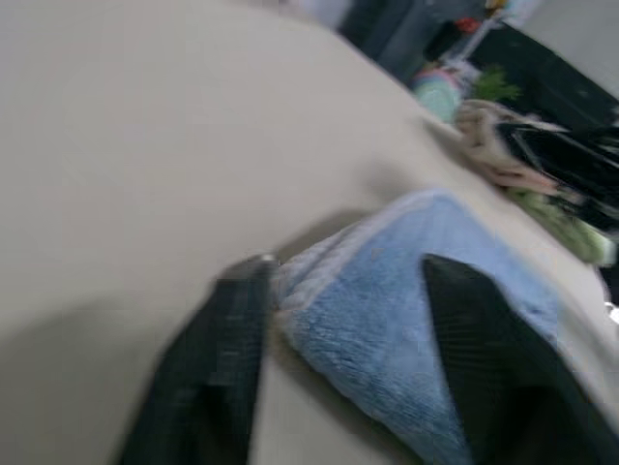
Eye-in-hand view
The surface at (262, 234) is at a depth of 18.4 centimetres.
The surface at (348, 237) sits 17.1 centimetres from the camera.
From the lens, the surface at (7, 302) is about 10.2 centimetres away.
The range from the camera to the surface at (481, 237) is 23.1 centimetres.
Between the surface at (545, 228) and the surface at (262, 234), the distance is 50.6 centimetres.
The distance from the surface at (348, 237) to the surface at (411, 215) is 5.0 centimetres.
